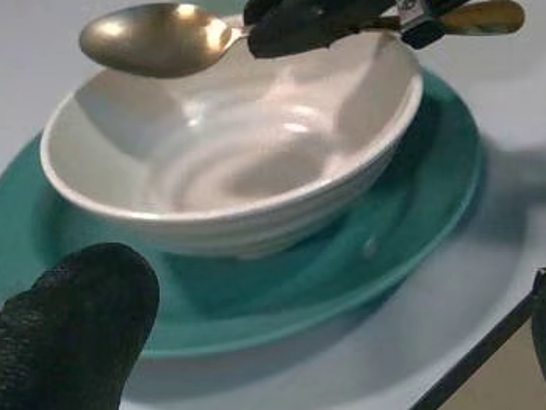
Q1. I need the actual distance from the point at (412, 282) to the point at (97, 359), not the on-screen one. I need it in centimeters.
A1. about 18.9cm

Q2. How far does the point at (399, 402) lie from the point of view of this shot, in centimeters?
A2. about 21.2cm

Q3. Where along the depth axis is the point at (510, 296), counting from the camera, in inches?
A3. about 9.3in

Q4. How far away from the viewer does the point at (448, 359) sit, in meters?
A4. about 0.221m

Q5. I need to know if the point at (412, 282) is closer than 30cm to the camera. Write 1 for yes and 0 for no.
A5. 1

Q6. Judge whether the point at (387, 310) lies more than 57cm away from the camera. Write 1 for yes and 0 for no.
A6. 0

